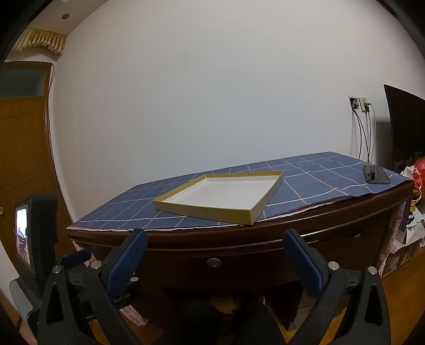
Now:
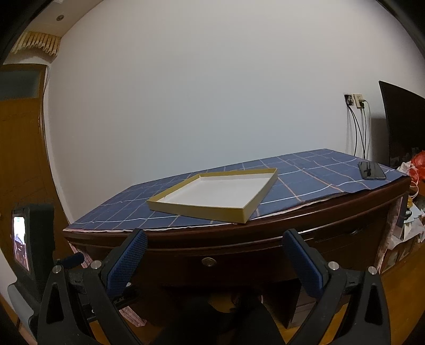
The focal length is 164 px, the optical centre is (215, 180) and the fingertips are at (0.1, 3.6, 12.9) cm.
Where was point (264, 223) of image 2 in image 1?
[270, 225]
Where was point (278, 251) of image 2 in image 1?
[280, 252]
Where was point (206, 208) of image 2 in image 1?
[213, 210]
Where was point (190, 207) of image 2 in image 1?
[196, 208]
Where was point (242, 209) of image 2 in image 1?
[249, 211]
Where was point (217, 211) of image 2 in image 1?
[224, 213]
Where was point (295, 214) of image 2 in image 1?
[301, 217]
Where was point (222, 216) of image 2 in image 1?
[228, 218]
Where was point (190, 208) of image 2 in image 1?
[196, 209]
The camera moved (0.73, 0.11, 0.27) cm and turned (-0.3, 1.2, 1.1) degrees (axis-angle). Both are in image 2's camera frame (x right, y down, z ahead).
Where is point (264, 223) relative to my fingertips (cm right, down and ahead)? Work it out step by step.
Match in image 1: (270, 225)
Lens distortion: small
With the camera's turn undone = (270, 225) rotated by (0.3, -1.2, -1.1) degrees = (267, 223)
Parallax in x = 267 - 264 = 3 px, too small to triangulate
Depth by eye ≈ 27.3 cm
Right of the camera ≈ 8.6 cm
Down from the camera ≈ 7.6 cm
Offset = (right, down, depth) - fingertips = (8.6, 7.6, 27.3) - (0.1, 3.6, 12.9) = (8.5, 4.0, 14.4) cm
Between the fingers? no
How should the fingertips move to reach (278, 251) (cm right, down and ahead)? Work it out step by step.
Match in image 1: (280, 252)
Lens distortion: too large to triangulate
Depth by eye ≈ 27.2 cm
Right of the camera ≈ 11.8 cm
Down from the camera ≈ 13.2 cm
Offset = (right, down, depth) - fingertips = (11.8, 13.2, 27.2) - (0.1, 3.6, 12.9) = (11.7, 9.6, 14.3) cm
Between the fingers? no
